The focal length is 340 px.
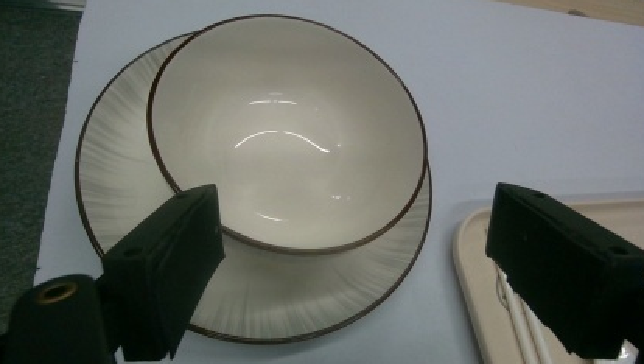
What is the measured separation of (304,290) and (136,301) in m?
0.113

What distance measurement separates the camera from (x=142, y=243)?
0.215ft

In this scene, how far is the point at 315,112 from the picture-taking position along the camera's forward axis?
200mm

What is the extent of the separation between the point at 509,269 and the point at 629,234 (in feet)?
0.848

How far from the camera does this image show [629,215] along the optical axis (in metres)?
0.272

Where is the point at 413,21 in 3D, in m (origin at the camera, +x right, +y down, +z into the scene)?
(0.082, -0.146, 0.302)

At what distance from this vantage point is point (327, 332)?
0.146 m

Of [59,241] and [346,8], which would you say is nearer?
[59,241]

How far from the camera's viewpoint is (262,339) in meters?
0.140

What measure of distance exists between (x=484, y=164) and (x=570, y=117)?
128 mm

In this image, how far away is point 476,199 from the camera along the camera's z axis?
9.40 inches

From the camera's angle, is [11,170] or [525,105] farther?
[11,170]

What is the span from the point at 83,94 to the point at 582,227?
23.9cm

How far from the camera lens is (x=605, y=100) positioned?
1.113 feet

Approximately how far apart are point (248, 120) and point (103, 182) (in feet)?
0.264

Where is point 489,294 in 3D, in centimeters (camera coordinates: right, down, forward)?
(10.3, 6.9, 20.6)

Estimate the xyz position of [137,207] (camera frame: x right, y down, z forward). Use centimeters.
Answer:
(-9.0, 1.3, 16.4)

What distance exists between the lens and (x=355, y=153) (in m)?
0.193

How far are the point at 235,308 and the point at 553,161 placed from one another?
0.274 meters

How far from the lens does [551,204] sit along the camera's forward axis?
82 millimetres

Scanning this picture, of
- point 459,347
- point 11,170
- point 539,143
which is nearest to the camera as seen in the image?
point 459,347

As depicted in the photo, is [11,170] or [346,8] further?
[11,170]

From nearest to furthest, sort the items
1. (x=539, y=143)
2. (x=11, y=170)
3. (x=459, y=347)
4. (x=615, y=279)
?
(x=615, y=279) < (x=459, y=347) < (x=539, y=143) < (x=11, y=170)
